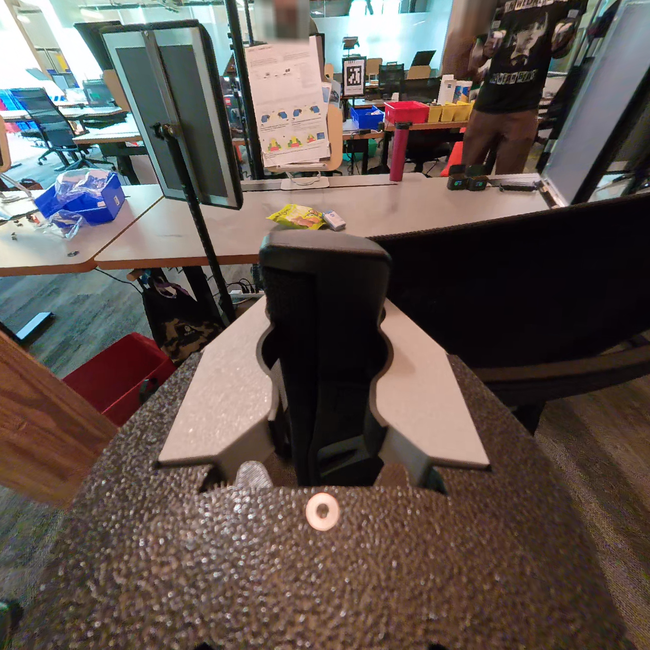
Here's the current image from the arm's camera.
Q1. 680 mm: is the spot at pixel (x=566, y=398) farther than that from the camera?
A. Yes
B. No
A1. A.

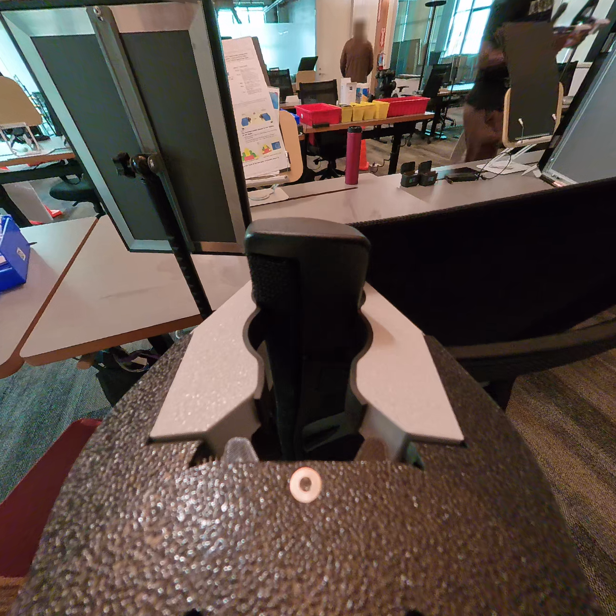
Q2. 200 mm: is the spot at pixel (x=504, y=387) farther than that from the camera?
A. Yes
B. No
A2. A.

